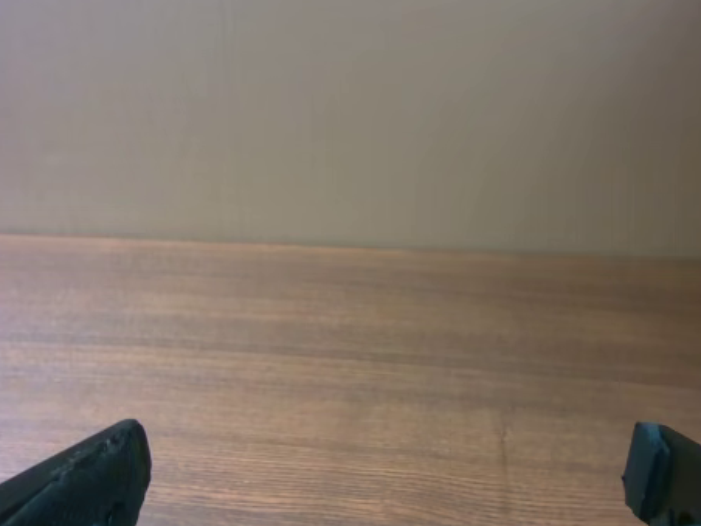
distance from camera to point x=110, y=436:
0.087 m.
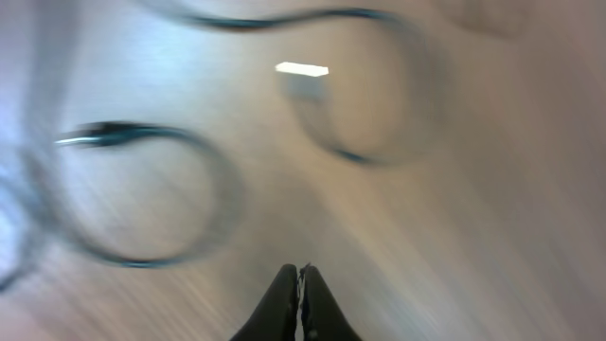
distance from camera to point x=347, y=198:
0.303 m.
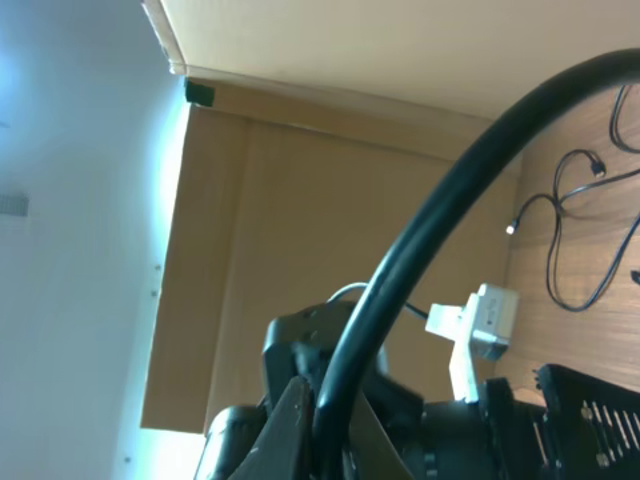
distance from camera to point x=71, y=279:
2.342 m.
